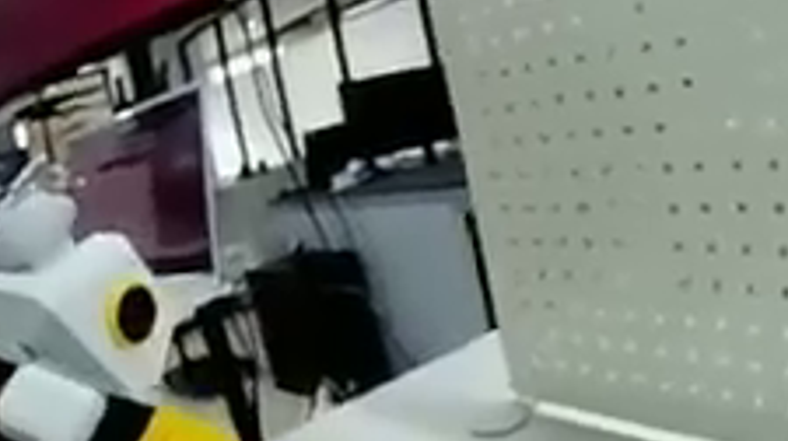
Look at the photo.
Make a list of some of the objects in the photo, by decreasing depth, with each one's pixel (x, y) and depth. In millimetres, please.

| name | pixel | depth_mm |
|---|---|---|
| black computer monitor | [408, 110] | 3034 |
| black office chair | [313, 309] | 2731 |
| black computer monitor | [145, 176] | 844 |

